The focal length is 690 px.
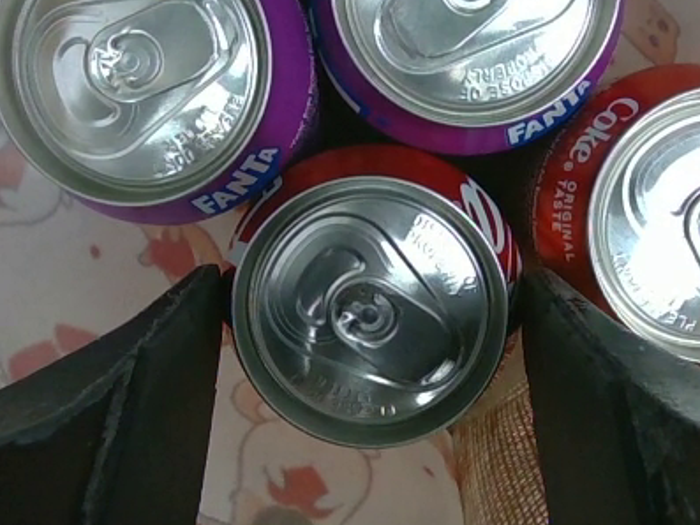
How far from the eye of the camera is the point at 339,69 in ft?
0.43

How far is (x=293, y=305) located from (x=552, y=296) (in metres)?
0.05

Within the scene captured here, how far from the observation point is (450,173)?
132 millimetres

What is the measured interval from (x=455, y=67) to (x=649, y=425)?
73 mm

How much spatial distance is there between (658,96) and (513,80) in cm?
2.9

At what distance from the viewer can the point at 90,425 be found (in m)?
0.08

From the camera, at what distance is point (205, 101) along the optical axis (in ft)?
0.41

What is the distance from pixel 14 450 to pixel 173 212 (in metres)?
0.08

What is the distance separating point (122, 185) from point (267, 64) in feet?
0.12

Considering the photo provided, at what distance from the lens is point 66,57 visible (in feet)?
0.41

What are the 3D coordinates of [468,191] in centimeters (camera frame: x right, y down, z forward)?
(2.3, -1.4, 13.1)

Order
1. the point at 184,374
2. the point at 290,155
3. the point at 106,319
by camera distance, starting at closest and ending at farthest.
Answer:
the point at 184,374, the point at 290,155, the point at 106,319

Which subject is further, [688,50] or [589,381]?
[688,50]

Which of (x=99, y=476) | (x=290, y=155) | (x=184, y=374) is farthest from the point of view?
(x=290, y=155)

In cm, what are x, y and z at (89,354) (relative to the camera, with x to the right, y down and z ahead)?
(-3.7, 1.3, 10.1)

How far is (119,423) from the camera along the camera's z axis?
0.09m

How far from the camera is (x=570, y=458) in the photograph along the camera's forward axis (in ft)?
0.36

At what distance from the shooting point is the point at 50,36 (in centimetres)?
12.6

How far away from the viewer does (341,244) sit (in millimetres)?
126

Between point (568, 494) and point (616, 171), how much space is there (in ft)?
0.19

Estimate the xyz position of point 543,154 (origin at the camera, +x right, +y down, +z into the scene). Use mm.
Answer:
(40, -22, 140)

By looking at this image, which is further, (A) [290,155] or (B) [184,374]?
(A) [290,155]

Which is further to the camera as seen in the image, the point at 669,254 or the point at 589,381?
the point at 669,254
